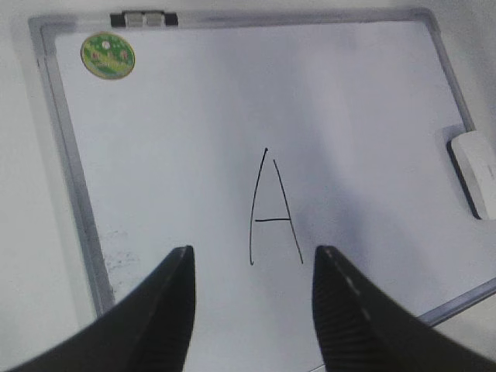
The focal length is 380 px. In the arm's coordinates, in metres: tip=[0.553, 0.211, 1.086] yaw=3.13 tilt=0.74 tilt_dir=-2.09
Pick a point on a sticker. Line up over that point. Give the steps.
Sticker: at (107, 56)
Spot straight below the gripper: (131, 279)
Offset right in the picture: about -0.045 m
Offset up in the picture: about 0.234 m
Picture right, in the arm's axes = (cos(yaw), sin(yaw)) = (cos(3.13), sin(3.13)) = (-1.000, 0.012)
Picture up, in the arm's axes = (-sin(yaw), cos(yaw)) = (-0.012, -1.000)
Move = offset right * picture right + offset up * picture up = -0.045 * (-1.000, 0.012) + 0.234 * (-0.012, -1.000) = (0.042, -0.235) m
New position = tip + move = (0.553, 0.211) + (0.042, -0.235) = (0.595, -0.024) m
Length of the move = sqrt(0.042^2 + (-0.235)^2) = 0.239 m
Lined up already (within 0.02 m)? 0.239 >= 0.02, so no
